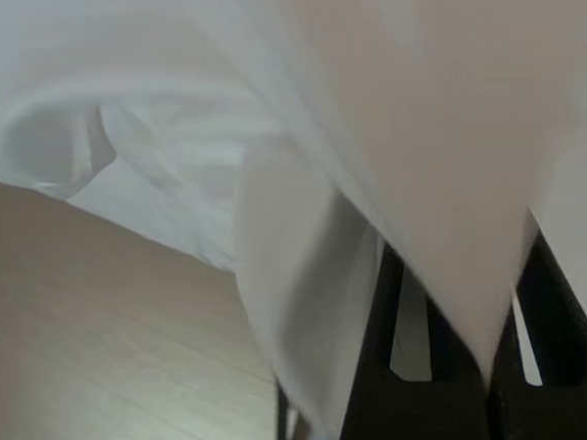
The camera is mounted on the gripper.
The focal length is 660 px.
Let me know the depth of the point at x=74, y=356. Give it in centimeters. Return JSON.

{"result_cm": 167.2}

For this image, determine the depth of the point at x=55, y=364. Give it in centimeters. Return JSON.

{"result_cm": 172.7}

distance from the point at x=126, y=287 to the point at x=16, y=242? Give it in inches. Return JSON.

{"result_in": 15.3}

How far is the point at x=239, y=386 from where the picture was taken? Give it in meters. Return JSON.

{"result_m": 1.345}

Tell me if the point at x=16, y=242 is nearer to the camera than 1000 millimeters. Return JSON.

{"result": false}

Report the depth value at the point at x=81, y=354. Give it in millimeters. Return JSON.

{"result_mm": 1654}

